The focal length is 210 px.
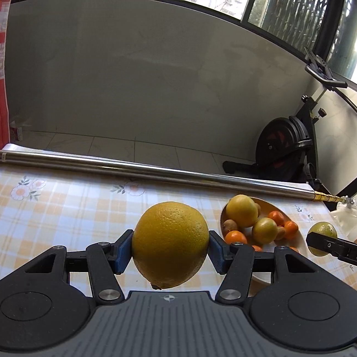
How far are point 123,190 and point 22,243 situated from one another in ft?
0.650

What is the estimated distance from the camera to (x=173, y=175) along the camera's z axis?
1.331 feet

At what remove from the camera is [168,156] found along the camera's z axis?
4.594 ft

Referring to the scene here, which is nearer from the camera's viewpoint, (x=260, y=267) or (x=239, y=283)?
(x=239, y=283)

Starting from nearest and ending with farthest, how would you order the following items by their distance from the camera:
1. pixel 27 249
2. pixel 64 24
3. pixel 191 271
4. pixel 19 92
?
pixel 191 271, pixel 27 249, pixel 64 24, pixel 19 92

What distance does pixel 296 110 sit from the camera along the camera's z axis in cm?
142.2

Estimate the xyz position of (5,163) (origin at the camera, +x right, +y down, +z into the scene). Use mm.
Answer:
(-351, -35, 307)

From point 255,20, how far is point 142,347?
170.0cm

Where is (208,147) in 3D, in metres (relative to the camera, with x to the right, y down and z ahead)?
(0.229, -0.239, 1.559)

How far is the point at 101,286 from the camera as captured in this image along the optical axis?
6.3 cm

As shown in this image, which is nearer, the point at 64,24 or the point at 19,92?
the point at 64,24

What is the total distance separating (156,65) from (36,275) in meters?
1.286

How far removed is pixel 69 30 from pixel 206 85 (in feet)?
3.120

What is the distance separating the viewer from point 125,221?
308 millimetres

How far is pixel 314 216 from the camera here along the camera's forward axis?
472 mm

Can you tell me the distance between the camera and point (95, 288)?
0.200 ft

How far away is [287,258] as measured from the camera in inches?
3.29
